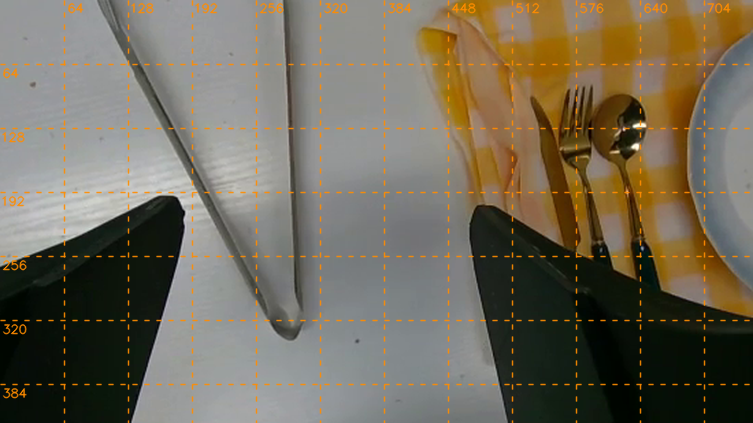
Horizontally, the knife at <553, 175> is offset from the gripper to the right.
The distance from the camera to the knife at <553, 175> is 36.5 cm.
